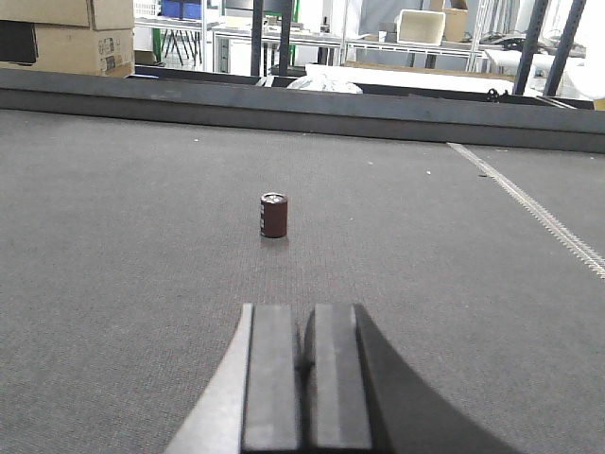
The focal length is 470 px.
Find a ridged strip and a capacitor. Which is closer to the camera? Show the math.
Ridged strip: at (529, 204), depth ~ 65.1 cm
Capacitor: at (273, 216), depth ~ 48.9 cm
Comparison: 48.9 < 65.1
Closer: capacitor
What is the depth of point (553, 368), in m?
0.341
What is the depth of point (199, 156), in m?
0.734
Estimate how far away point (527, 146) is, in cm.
96.7
